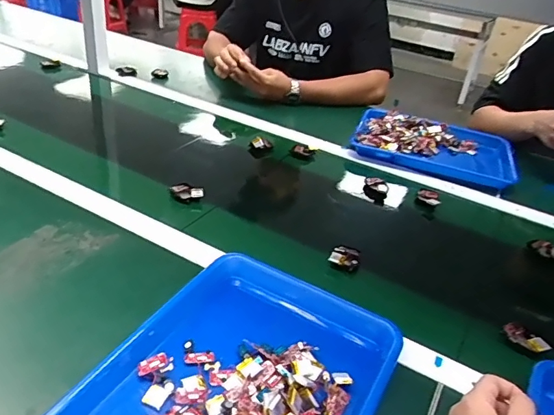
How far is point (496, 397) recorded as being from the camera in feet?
1.407

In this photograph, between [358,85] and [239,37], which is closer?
[358,85]

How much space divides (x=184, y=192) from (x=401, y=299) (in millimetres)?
361

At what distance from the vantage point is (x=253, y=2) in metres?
1.155

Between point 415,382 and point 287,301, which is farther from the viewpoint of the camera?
point 287,301

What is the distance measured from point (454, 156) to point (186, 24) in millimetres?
2009

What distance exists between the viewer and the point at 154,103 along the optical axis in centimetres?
111.3

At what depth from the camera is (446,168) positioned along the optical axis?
0.815 metres

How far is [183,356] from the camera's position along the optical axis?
1.618 feet

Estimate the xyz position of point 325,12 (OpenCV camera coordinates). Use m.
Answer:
(0.106, -0.422, 1.027)

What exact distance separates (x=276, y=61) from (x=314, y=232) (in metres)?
0.483

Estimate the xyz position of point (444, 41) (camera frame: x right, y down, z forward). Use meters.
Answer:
(0.499, -0.497, 1.416)

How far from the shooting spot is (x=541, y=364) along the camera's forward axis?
494 millimetres

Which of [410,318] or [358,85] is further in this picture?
[358,85]

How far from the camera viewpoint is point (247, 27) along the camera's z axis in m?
1.197

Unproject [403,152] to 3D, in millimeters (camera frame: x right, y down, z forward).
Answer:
(222, -96, 829)

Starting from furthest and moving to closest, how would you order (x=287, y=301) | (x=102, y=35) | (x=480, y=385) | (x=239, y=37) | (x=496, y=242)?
1. (x=239, y=37)
2. (x=102, y=35)
3. (x=496, y=242)
4. (x=287, y=301)
5. (x=480, y=385)

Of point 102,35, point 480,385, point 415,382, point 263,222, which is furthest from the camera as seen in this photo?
point 263,222

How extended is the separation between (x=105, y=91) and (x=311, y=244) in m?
0.692

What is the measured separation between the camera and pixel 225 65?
1005mm

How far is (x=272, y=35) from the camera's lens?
1163 millimetres

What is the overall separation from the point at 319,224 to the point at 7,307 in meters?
0.900

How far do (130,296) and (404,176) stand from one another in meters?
0.496
